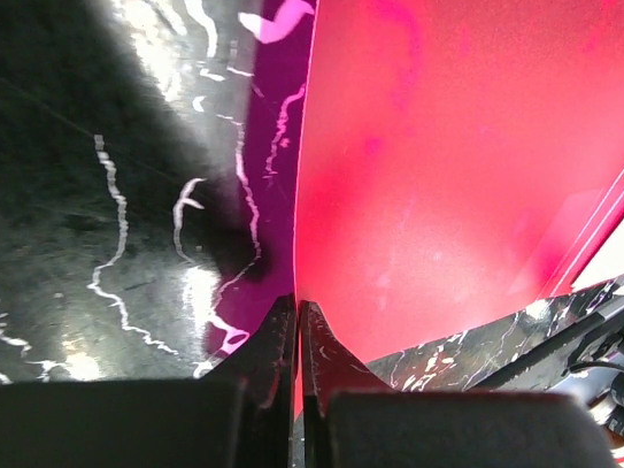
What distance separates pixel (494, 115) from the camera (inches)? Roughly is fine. 6
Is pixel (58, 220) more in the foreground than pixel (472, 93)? Yes
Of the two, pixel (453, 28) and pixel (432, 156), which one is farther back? pixel (432, 156)
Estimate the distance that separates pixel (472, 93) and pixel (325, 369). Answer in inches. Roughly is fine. 4
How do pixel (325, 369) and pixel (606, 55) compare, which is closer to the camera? pixel (325, 369)
